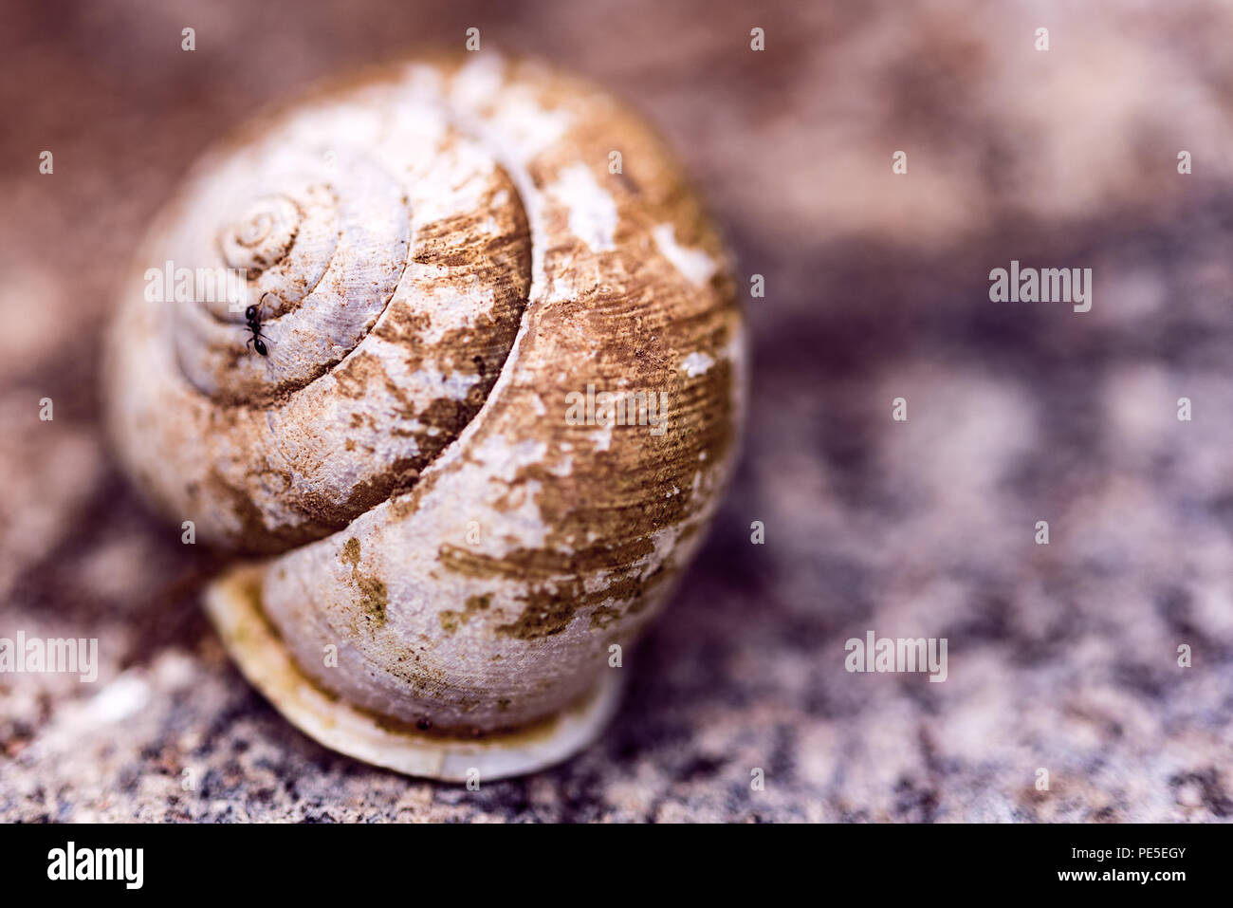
<question>Does the empty snail shell at column 435, row 403 fall at a range of less than 83 millimeters from the camera?</question>
<answer>yes</answer>
<question>Does the shell lip at column 370, row 727 fall at a range of less than 30 millimeters from the camera?</question>
<answer>no</answer>
<question>Does pixel column 378, row 257 fall at a range of less than 100 millimeters from the camera?</question>
<answer>yes</answer>
<question>Does pixel column 809, row 403 fall at a range of less than 130 millimeters from the camera?</question>
<answer>yes</answer>
<question>Does pixel column 668, row 62 fall at a range of less than 50 millimeters from the camera?</question>
<answer>no</answer>
<question>Does pixel column 950, row 757 fall at a range of less than 60 millimeters from the camera?</question>
<answer>yes</answer>
<question>Find the real distance, not the image one, between the shell lip at column 370, row 727 and the empty snail shell at column 435, row 403. I need it in millimeters. A rough figure will do.</question>
<answer>14</answer>
